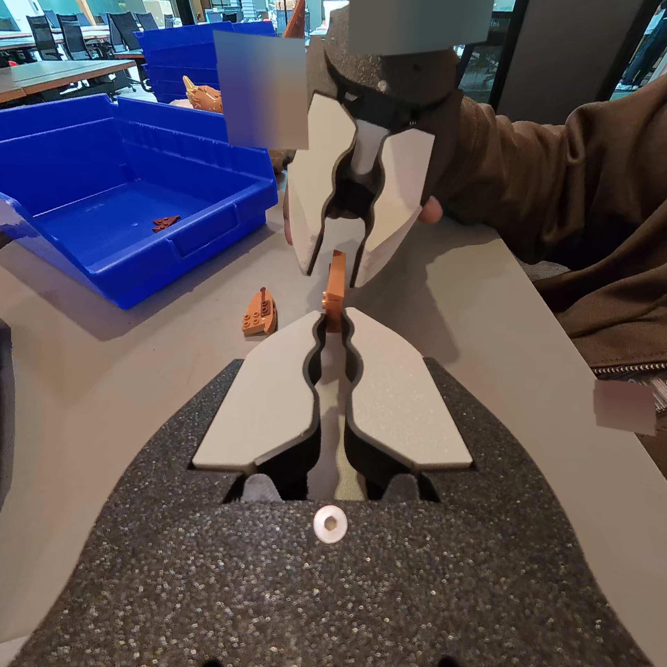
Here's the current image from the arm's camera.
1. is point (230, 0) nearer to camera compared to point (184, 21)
Nope.
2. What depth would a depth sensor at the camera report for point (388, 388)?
0.083 m.
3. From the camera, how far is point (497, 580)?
0.043 m.
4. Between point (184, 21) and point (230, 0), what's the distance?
5.222 m.
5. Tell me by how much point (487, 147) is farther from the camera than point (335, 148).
0.100 m.
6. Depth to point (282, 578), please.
0.043 m.
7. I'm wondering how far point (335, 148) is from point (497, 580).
0.170 m.
